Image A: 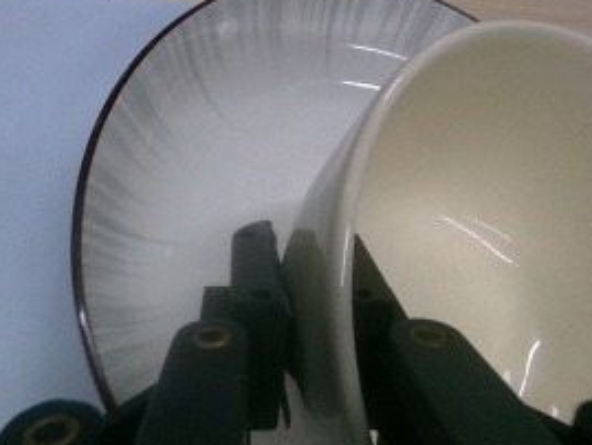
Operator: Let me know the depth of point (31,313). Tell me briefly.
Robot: Maybe 4.7 inches.
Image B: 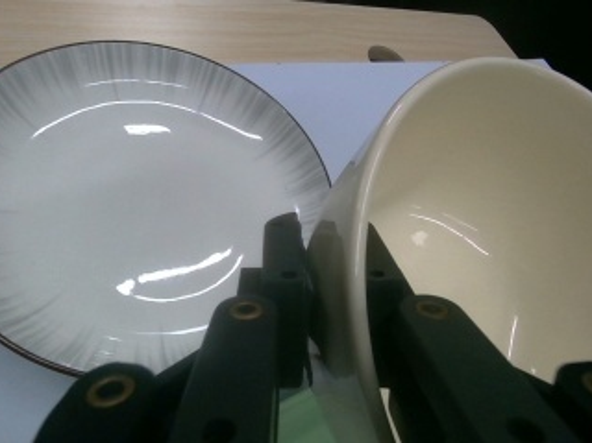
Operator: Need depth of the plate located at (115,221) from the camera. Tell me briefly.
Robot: Roughly 7.6 inches from the viewpoint.
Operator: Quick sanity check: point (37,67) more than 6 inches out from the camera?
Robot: yes
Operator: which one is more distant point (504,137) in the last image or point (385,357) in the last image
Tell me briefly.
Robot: point (504,137) in the last image
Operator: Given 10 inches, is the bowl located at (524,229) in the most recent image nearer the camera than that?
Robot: yes
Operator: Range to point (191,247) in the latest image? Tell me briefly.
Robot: 8.0 inches or so.
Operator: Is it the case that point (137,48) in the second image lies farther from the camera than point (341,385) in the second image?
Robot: yes
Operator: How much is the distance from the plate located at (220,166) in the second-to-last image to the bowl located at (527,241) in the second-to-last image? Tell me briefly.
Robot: Around 3.5 inches, point to point.
